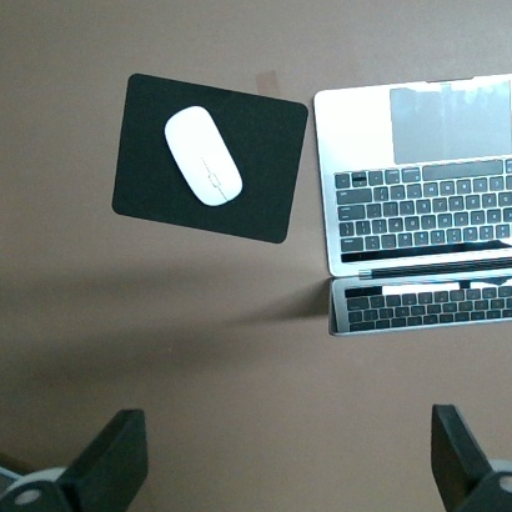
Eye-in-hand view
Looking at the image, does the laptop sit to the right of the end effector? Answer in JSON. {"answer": true}
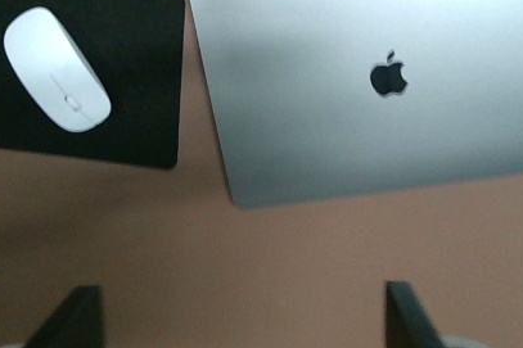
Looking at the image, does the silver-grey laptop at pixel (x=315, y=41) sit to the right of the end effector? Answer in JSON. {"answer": true}
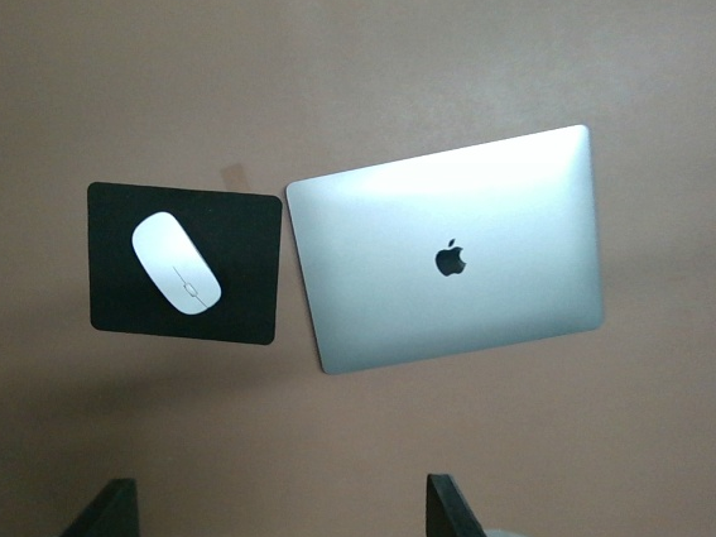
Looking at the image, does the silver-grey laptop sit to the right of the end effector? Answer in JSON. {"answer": true}
